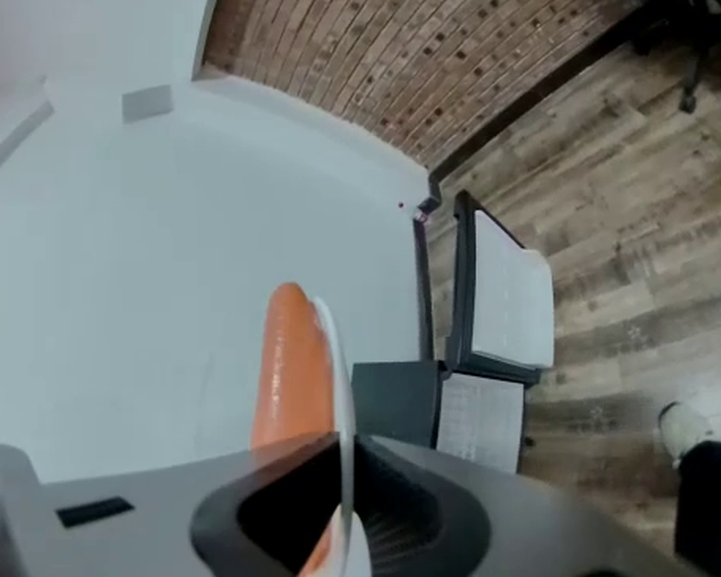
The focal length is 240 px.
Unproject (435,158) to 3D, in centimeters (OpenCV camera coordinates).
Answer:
(42.4, -73.6, 125.3)

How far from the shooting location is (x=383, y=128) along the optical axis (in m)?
1.127

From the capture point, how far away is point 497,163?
40.92 inches

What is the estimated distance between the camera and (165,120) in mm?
756

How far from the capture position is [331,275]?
2.975 ft

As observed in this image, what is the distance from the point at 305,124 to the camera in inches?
38.04

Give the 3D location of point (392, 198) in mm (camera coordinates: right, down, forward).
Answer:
(175, -488, 1257)

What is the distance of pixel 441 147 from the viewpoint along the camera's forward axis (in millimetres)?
1193

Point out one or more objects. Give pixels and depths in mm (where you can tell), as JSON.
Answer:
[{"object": "plate", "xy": [340, 429]}, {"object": "carrot", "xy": [285, 358], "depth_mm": 118}]

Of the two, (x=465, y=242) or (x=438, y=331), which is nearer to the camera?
(x=465, y=242)

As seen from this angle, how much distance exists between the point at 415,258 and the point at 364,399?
31.75 inches

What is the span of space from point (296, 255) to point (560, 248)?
94.8 centimetres

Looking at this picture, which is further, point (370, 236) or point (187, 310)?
point (370, 236)

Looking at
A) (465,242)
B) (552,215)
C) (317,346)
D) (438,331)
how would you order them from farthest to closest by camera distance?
(438,331) > (552,215) > (465,242) > (317,346)

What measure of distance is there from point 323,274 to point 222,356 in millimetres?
456

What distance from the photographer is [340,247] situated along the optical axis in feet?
3.228

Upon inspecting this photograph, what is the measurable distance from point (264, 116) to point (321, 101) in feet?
0.996

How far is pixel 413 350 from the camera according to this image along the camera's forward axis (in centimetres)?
99.4
